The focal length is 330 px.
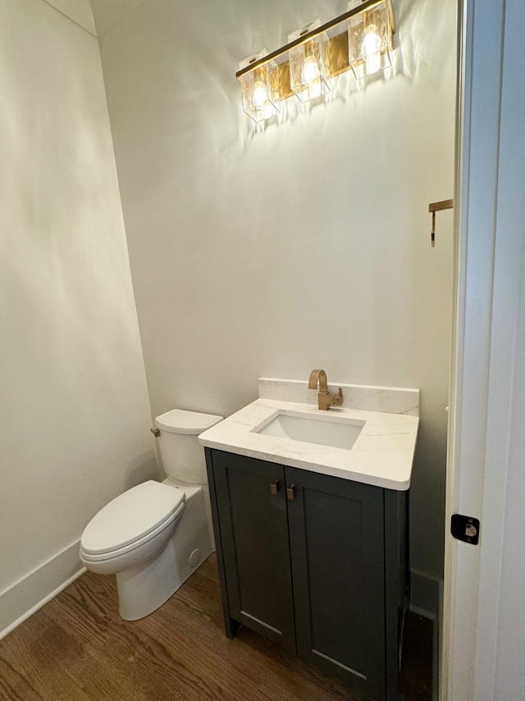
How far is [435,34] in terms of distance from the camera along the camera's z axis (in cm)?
107

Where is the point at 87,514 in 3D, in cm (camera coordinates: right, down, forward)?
(-100, 93, 187)

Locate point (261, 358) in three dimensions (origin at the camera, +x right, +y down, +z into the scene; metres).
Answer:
(-0.01, 0.04, 1.66)

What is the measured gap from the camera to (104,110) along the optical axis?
1.86 m

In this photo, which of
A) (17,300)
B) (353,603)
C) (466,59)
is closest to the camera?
(466,59)

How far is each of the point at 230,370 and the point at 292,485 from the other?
82cm

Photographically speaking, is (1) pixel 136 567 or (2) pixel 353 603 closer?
(2) pixel 353 603

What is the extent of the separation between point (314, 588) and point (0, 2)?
8.89 feet

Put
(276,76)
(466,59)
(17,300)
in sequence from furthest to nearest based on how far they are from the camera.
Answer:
(17,300) → (276,76) → (466,59)

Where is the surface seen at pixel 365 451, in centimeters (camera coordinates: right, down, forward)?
(33, 33, 105)

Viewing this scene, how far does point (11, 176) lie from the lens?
1.51 meters

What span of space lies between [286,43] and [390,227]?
0.83 metres

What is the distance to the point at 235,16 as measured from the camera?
4.59 ft

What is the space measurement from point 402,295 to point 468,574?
909 mm

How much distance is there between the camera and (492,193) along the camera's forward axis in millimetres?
518

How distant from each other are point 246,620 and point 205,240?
171 cm

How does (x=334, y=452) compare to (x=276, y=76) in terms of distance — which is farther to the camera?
(x=276, y=76)

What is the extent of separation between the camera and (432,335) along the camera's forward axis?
4.06 ft

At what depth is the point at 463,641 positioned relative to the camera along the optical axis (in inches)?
26.6

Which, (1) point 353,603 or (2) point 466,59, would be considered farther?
(1) point 353,603

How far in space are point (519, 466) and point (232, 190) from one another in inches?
59.1

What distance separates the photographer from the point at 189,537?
1.72 metres

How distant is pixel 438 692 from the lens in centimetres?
117
